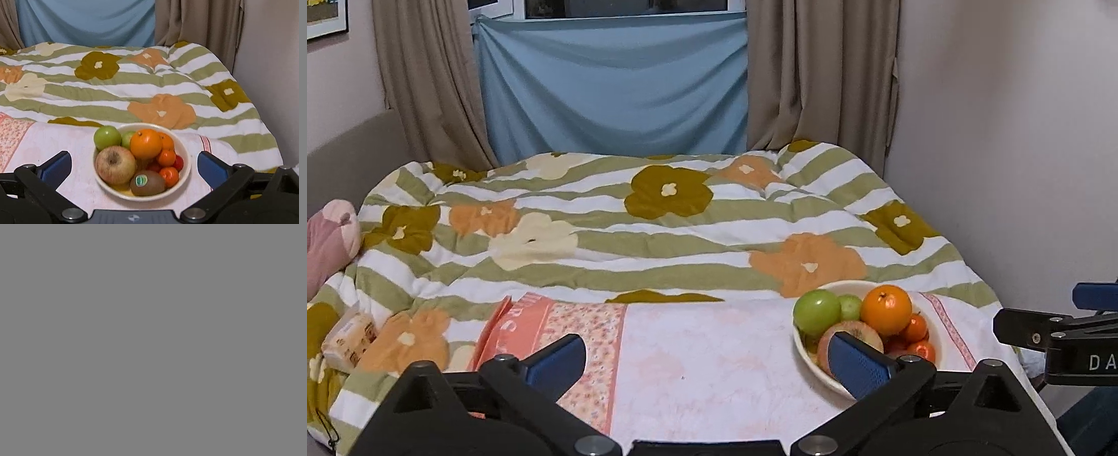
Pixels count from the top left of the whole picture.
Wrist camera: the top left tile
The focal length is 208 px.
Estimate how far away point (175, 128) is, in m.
0.783
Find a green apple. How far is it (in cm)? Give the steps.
Position in the image: (107, 138)
Opposite edges: (93, 140), (119, 132)
Span in the image = √((119 − 93)² + (140 − 132)²) = 27 px
Actual span ≈ 5.4 cm
Depth = focal length × actual span ÷ span in the image = 208 × 5.4 ÷ 27 = 41.6 cm
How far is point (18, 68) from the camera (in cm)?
111.8
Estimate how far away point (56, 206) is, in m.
0.060
